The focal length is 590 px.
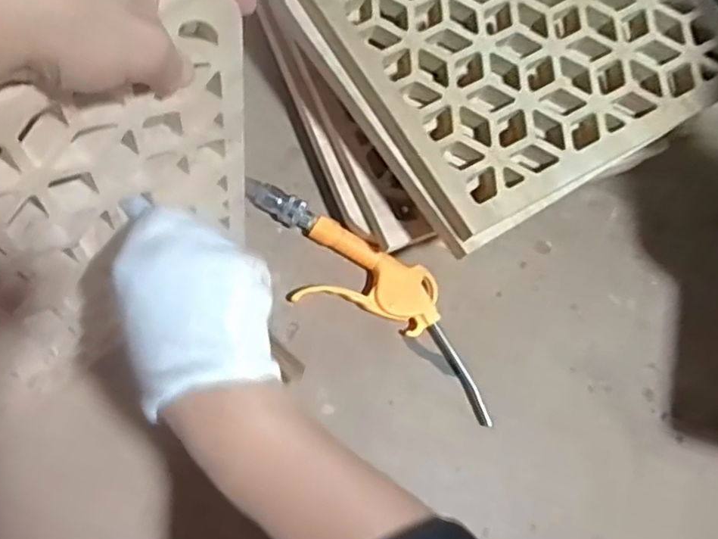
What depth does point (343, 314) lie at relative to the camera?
0.537 m

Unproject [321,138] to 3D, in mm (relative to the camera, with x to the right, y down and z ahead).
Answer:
(-40, -120, 554)

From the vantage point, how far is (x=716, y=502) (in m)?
0.614

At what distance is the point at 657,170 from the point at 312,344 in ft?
1.379

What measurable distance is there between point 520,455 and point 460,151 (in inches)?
10.63

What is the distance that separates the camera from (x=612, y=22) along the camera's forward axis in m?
0.560

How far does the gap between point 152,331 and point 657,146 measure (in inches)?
21.06

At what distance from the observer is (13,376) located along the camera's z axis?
36.9 centimetres

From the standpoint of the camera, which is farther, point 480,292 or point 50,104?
point 480,292

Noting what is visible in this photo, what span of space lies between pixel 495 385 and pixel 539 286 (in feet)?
0.344

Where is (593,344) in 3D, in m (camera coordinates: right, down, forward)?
(0.205, 0.070, 0.608)

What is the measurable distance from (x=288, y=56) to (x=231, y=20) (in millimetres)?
302

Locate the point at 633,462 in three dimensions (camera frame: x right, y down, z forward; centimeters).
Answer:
(23.1, 17.1, 59.0)

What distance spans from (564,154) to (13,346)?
425mm

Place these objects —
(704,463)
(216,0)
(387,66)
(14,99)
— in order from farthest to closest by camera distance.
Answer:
(704,463)
(387,66)
(216,0)
(14,99)

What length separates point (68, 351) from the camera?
41.8 centimetres

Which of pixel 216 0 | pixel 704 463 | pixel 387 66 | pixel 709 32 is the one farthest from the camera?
pixel 704 463

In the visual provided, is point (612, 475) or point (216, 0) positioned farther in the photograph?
point (612, 475)

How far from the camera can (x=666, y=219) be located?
693mm

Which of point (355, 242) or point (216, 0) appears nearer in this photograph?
point (216, 0)

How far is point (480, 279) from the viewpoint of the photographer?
0.591 meters

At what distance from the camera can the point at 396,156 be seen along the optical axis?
0.482 meters

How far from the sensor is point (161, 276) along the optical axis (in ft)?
0.927
